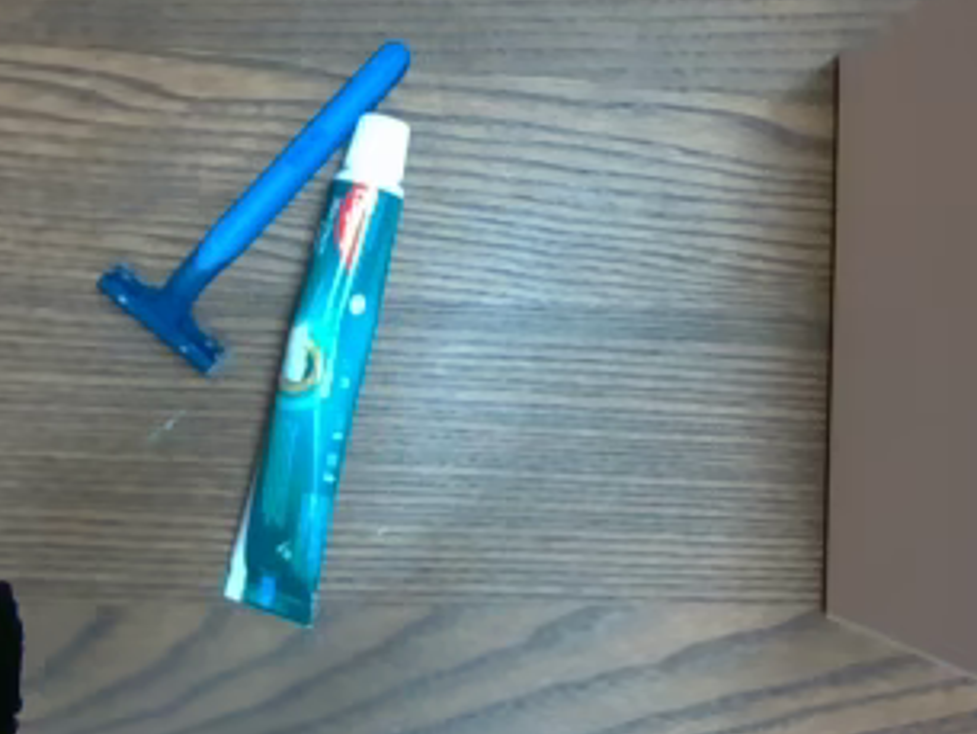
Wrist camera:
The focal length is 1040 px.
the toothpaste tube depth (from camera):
0.28 m
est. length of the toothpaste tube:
0.14 m
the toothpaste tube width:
0.02 m
